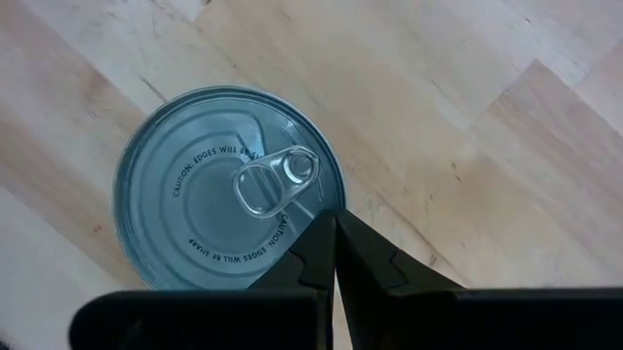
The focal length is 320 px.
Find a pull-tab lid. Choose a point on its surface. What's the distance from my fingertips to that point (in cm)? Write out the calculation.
Where the fingertips would meet: at (340, 226), depth ~ 10.9 cm
Pull-tab lid: at (201, 243), depth ~ 11.9 cm
Ahead = object depth - fingertip depth = 11.9 - 10.9 = 1.0 cm
Right of the fingertips ~ -5.1 cm
Down from the fingertips ~ 0.9 cm
Straight-line distance = sqrt(ahead**2 + right**2 + down**2) = sqrt(1.0**2 + (-5.1)**2 + 0.9**2) = 5.3 cm
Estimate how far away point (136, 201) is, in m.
0.117
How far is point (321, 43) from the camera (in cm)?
13.8
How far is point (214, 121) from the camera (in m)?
0.114
